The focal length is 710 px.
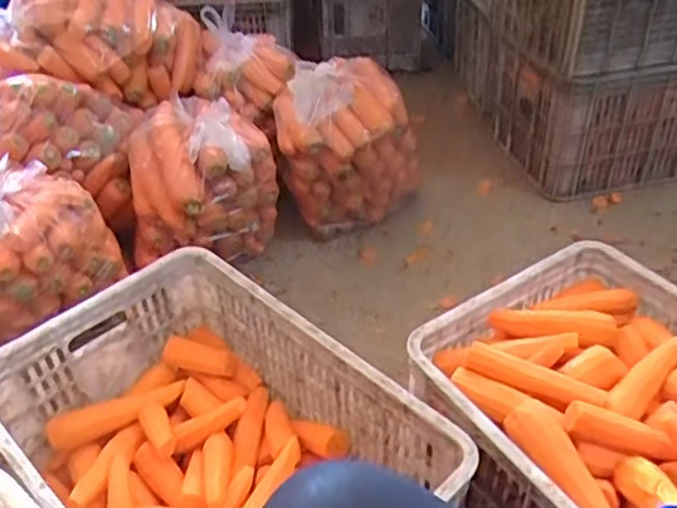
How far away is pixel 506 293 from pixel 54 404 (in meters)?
0.620

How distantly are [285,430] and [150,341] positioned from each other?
0.243m

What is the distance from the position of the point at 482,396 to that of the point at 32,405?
0.579 m

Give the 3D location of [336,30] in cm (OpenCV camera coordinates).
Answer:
(-0.6, -72.1, 228.5)

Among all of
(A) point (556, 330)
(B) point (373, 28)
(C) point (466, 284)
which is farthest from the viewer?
(B) point (373, 28)

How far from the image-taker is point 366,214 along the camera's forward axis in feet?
4.857

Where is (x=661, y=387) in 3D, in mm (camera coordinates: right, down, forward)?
(355, 147, 779)

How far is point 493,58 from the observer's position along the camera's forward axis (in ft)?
6.995

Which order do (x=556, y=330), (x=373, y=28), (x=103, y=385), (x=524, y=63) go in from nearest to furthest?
1. (x=556, y=330)
2. (x=103, y=385)
3. (x=524, y=63)
4. (x=373, y=28)

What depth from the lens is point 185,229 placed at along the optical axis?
4.192ft

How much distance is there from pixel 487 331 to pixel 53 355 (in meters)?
0.566

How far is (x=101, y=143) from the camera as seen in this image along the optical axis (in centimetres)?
134.4

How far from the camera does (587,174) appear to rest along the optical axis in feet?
5.486

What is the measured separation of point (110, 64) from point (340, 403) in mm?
916

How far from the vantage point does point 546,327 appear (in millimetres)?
861

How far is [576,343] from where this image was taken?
84.9 centimetres

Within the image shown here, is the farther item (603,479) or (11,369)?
(11,369)

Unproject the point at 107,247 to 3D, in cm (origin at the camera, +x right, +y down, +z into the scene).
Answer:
(-39.4, -1.2, 120.9)

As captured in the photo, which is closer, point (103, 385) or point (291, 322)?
point (291, 322)

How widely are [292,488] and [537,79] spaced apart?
1.647 meters

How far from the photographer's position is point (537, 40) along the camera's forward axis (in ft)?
5.908

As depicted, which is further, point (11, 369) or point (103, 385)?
point (103, 385)

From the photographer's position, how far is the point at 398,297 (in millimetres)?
1310
